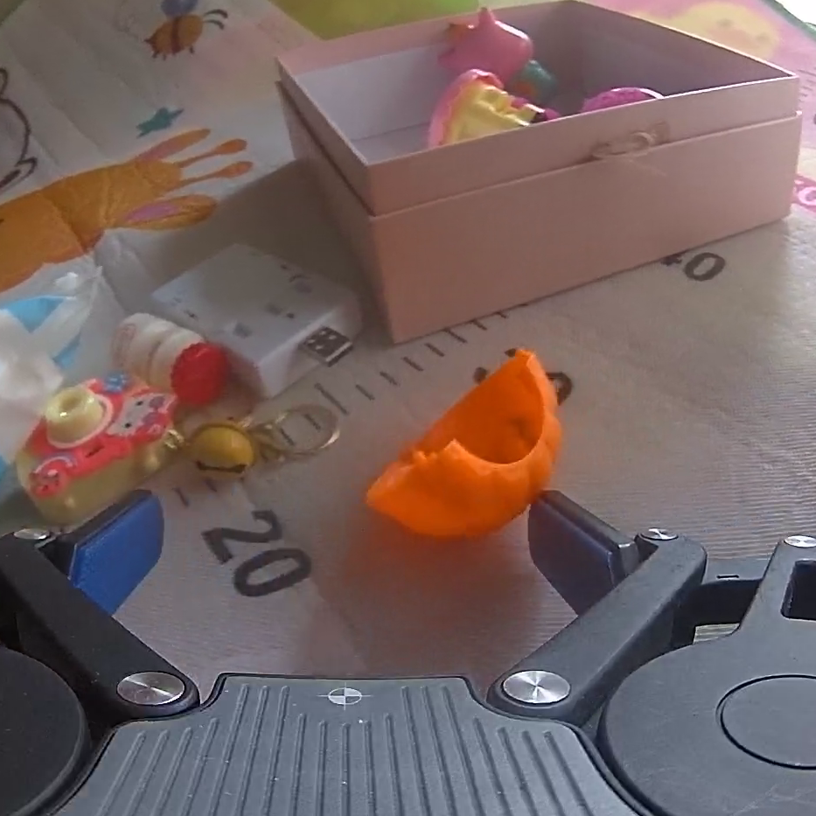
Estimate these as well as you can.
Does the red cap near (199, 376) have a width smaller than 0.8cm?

no

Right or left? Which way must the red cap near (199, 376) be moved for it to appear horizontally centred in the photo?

right

